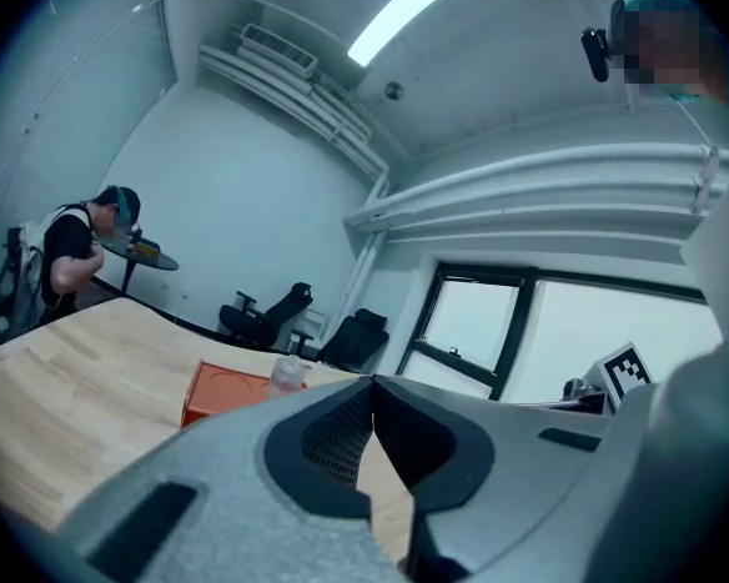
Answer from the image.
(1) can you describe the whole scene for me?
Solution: a gripper is held over a light wooden table with an orange tray and a clear container on it. behind it is a plain room with white walls, exposed pipes, black office chairs and a dark-framed window. someone with a backpack stands on the left near a small round table, and part of another person shows at the top right.
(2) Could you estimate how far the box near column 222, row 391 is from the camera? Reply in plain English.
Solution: The distance between the lens and the box near column 222, row 391 is 0.9 ft.
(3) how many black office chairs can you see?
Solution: two
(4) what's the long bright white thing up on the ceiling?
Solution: a ceiling light
